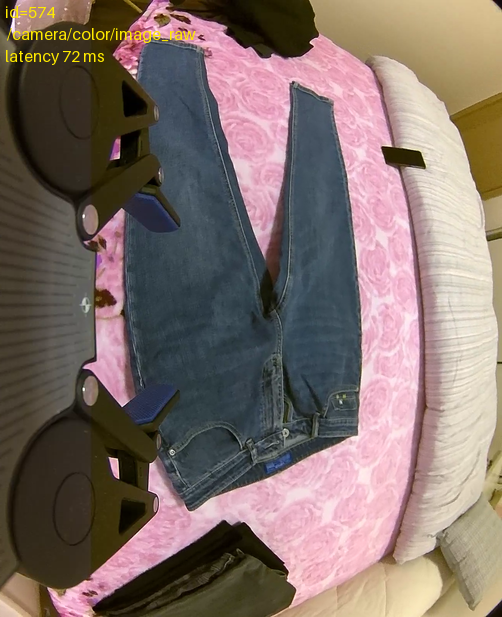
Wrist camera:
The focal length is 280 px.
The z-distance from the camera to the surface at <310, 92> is 25.9 inches.
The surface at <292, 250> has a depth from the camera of 20.1 inches.
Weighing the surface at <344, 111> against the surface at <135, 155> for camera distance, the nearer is the surface at <135, 155>.
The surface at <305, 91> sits 25.6 inches from the camera.
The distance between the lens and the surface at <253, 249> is 19.2 inches.
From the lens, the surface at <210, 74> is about 20.2 inches away.
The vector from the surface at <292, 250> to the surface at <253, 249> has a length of 2.9 inches.
